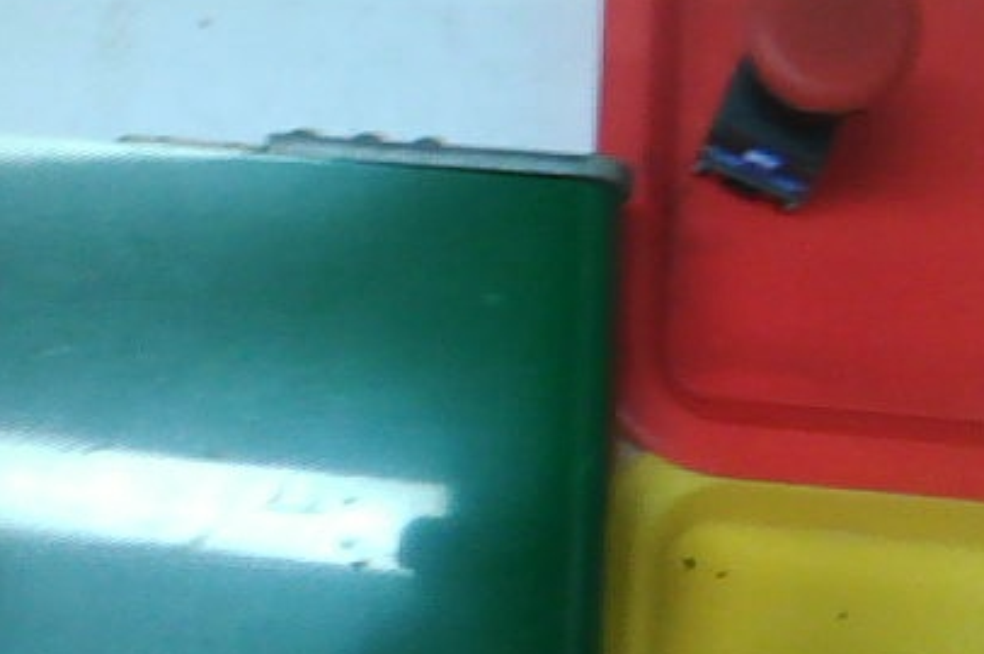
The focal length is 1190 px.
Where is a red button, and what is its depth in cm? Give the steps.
Location: (834, 13)
Opposite edges: (750, 26), (917, 26)
Size in the image = 917 - 750 = 167 px
True size ≈ 3.6 cm
Depth = focal length × true size / size in the image = 1190 × 3.6 / 167 = 25.7 cm
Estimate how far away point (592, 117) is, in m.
0.339
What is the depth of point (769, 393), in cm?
32.7
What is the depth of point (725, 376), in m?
0.327
